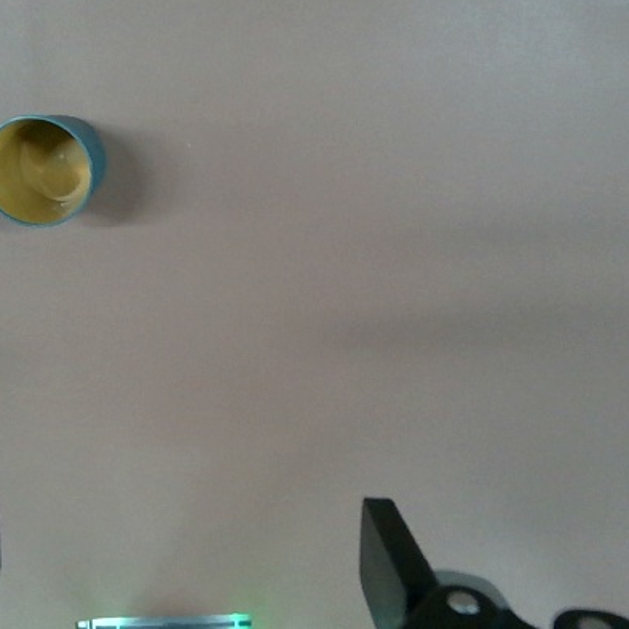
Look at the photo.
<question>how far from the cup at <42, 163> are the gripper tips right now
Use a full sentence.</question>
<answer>The gap from the gripper tips to the cup at <42, 163> is around 43.4 cm.</answer>
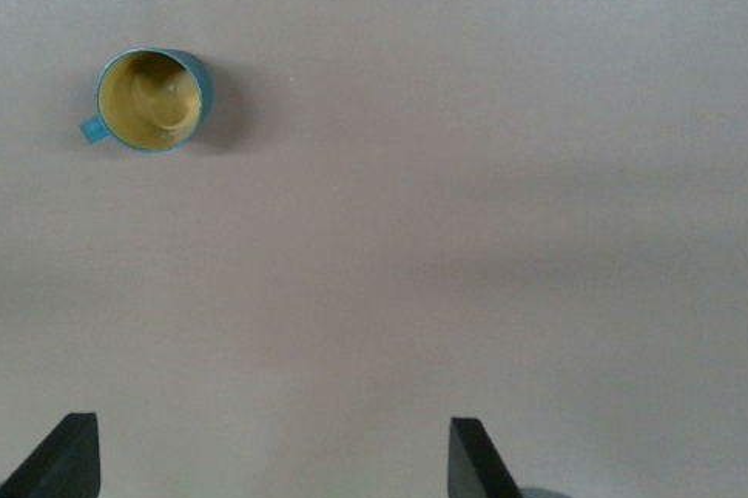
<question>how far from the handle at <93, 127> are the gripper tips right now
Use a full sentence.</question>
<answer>The gap from the gripper tips to the handle at <93, 127> is around 37.6 cm.</answer>
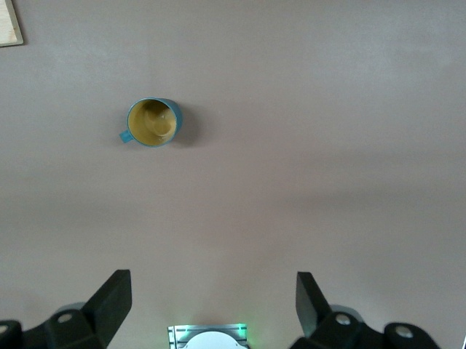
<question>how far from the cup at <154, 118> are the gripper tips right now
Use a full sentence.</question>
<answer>The gap from the gripper tips to the cup at <154, 118> is around 44.6 cm.</answer>
